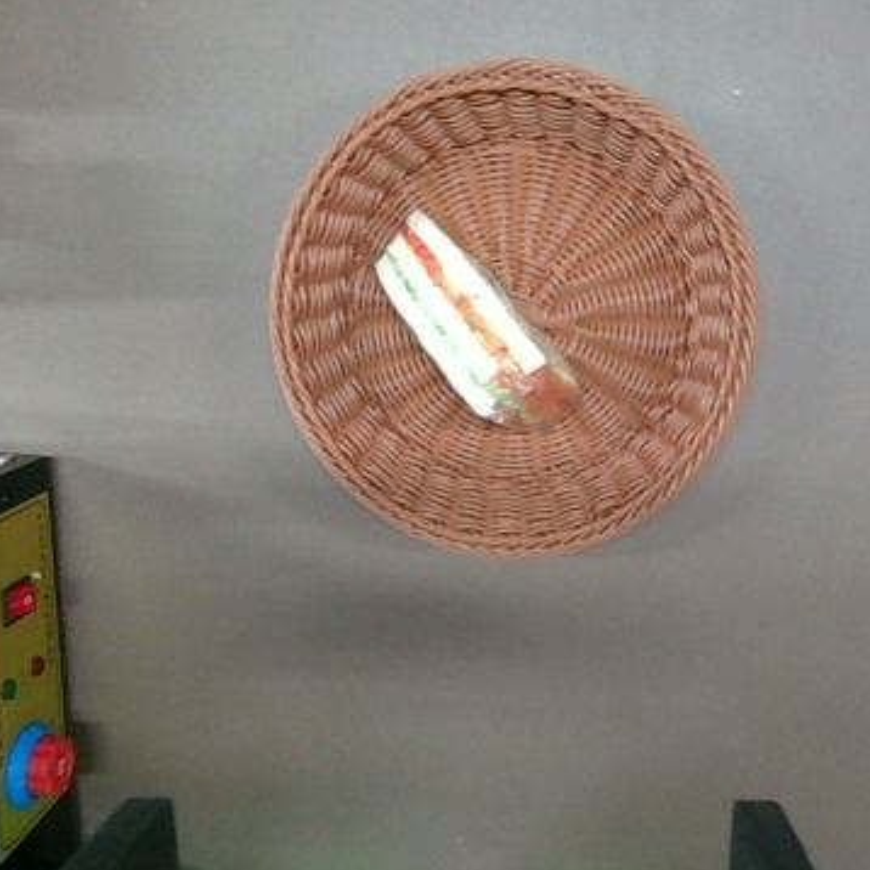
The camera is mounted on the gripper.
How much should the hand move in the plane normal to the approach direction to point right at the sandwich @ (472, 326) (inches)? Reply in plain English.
The sideways and vertical offset from the gripper's axis to the sandwich @ (472, 326) is 0.7 inches to the left and 3.7 inches up.
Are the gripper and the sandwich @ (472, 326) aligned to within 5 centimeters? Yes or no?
no
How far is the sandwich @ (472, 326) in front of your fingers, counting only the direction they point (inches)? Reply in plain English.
The forward offset of the sandwich @ (472, 326) from the gripper's fingertips along the approach axis is 14.8 inches.
